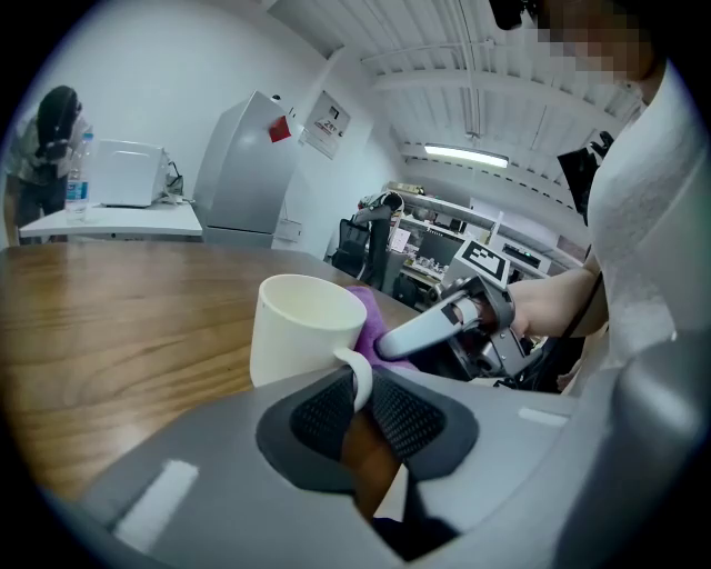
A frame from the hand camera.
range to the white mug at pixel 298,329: 0.104 m
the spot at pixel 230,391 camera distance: 0.110 m
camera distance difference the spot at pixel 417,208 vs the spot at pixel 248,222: 2.147 m
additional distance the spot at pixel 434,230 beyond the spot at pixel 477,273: 2.352 m
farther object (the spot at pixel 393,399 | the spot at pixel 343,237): the spot at pixel 343,237
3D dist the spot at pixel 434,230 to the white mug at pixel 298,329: 2.875 m
